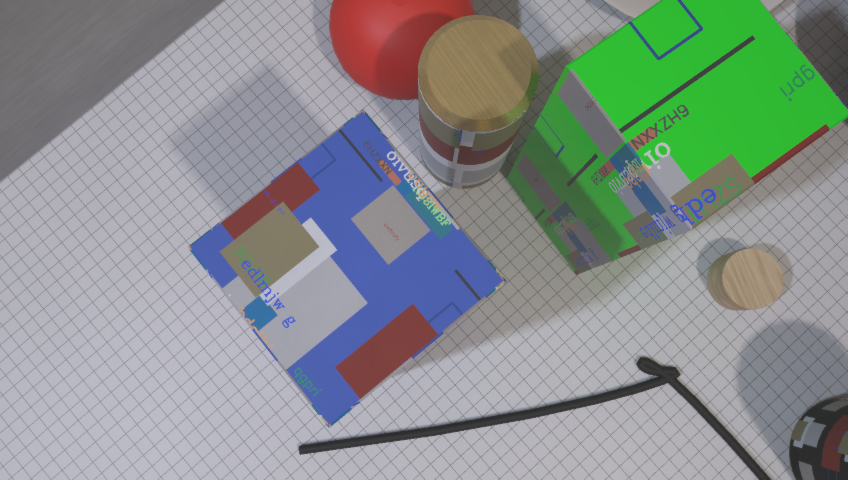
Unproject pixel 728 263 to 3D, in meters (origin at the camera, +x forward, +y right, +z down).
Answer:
(0.416, 0.173, 0.013)

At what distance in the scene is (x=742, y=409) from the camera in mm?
428

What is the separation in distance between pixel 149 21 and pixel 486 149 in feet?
4.198

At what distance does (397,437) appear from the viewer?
0.421 m

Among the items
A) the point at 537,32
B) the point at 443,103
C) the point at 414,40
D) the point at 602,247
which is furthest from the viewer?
the point at 537,32

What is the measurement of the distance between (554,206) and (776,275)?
0.140 metres

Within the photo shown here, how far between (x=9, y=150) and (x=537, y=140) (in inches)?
53.52

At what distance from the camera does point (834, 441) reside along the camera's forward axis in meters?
0.380

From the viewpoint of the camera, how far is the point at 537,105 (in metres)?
0.452

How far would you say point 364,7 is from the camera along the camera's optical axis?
383 millimetres

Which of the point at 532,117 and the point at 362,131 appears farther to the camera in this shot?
the point at 532,117

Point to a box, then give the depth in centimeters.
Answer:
(346, 267), 23.1 centimeters

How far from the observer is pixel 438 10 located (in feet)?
1.259

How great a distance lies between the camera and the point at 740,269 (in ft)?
1.363

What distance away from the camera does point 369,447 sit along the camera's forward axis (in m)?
0.426

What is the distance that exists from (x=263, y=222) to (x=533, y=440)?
0.840 ft

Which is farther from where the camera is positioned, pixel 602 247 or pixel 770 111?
pixel 602 247

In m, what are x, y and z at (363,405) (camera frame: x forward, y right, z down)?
(0.429, -0.035, 0.097)
